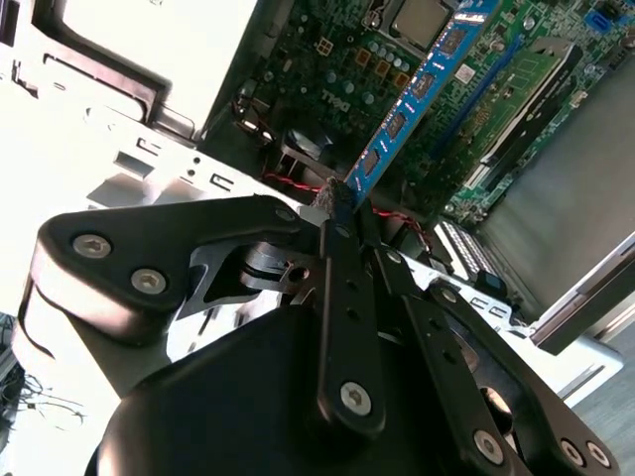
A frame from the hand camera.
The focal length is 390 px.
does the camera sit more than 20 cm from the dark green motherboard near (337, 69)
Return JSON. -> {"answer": true}
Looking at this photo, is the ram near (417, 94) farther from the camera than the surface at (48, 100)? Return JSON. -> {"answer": false}
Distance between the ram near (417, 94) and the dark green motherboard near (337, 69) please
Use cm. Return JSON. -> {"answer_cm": 18.3}
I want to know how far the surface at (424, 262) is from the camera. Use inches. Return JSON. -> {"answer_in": 8.9}
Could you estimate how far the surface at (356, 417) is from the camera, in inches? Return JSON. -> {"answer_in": 2.5}
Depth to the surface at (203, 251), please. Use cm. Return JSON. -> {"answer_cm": 9.3}
